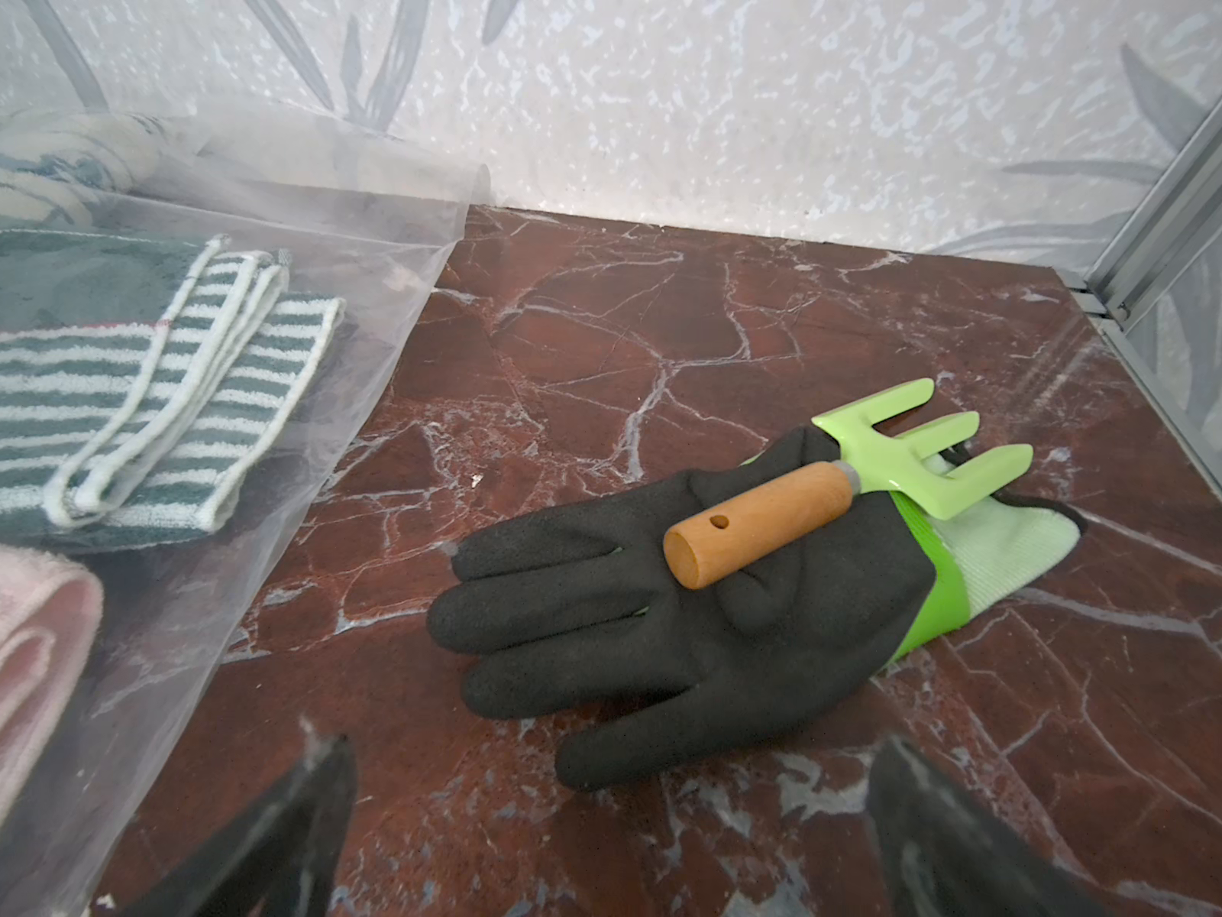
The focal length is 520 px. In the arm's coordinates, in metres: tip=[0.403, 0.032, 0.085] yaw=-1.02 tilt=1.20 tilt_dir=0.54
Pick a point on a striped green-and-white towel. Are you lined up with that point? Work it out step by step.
Striped green-and-white towel: at (104, 367)
Going straight down, the gripper lands at: (605, 834)
Gap right in the image ≈ -0.227 m
Gap up in the image ≈ 0.152 m
Image right, in the arm's axes = (cos(yaw), sin(yaw)) = (cos(-1.02), sin(-1.02)) = (0.523, -0.852)
Image up, in the arm's axes = (-sin(yaw), cos(yaw)) = (0.852, 0.523)
Move = gap right × image right + gap up × image up = -0.227 × (0.523, -0.852) + 0.152 × (0.852, 0.523) = (0.011, 0.273) m
Goal = tip + move = (0.403, 0.032) + (0.011, 0.273) = (0.414, 0.305) m
Length of the move = √(0.011² + 0.273²) = 0.273 m
Lined up (within 0.02 m)? 0.273 ≥ 0.02, so no
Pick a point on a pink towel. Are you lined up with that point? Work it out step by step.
Pink towel: at (27, 625)
Going straight down, the gripper lands at: (605, 834)
Gap right in the image ≈ -0.179 m
Gap up in the image ≈ 0.042 m
Image right, in the arm's axes = (cos(yaw), sin(yaw)) = (cos(-1.02), sin(-1.02)) = (0.523, -0.852)
Image up, in the arm's axes = (-sin(yaw), cos(yaw)) = (0.852, 0.523)
Move = gap right × image right + gap up × image up = -0.179 × (0.523, -0.852) + 0.042 × (0.852, 0.523) = (-0.058, 0.174) m
Goal = tip + move = (0.403, 0.032) + (-0.058, 0.174) = (0.345, 0.206) m
Length of the move = √((-0.058)² + 0.174²) = 0.183 m
Lined up (within 0.02 m)? 0.183 ≥ 0.02, so no
